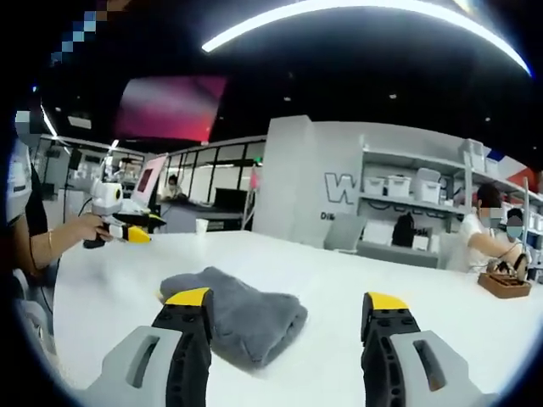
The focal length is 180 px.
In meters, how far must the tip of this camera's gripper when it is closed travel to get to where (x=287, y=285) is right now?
0.400

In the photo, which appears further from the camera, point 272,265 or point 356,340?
point 272,265

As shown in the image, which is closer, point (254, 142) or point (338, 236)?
point (338, 236)

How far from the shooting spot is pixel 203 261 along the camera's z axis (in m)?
0.560

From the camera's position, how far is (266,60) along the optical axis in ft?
6.203

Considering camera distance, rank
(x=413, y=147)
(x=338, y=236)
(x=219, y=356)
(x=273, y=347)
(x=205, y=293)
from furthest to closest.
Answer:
(x=413, y=147) > (x=338, y=236) > (x=273, y=347) > (x=219, y=356) > (x=205, y=293)

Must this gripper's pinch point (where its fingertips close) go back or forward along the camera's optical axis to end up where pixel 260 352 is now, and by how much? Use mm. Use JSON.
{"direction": "forward", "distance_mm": 56}

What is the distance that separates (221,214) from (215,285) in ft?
8.487

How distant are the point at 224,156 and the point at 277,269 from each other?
4.882 m

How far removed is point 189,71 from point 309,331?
1.116 meters

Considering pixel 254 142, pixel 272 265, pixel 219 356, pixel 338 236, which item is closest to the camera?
pixel 219 356

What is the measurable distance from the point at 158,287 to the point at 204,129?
64.2 centimetres

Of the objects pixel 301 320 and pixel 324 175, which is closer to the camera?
pixel 301 320

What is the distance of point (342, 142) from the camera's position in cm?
300.1

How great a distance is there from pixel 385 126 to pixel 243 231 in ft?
9.929

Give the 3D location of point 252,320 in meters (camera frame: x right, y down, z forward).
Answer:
(-0.044, 0.167, 0.239)

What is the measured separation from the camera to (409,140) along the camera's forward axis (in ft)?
7.797

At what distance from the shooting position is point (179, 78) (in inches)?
23.63

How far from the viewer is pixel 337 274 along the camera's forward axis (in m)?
0.638

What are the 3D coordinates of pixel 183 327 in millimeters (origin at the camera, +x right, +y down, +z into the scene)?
(-44, 53, 60)

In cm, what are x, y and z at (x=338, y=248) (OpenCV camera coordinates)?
(64.2, 40.7, 192.5)

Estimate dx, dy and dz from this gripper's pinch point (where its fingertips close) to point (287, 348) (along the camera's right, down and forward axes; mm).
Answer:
(-1, 165, 102)

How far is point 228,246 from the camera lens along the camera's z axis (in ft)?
2.700

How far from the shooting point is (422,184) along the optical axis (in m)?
1.701

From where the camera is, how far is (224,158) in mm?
4855

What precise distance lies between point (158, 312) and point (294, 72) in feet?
9.696

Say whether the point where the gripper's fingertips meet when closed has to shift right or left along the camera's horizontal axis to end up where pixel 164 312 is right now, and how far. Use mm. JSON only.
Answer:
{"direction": "left", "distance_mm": 73}
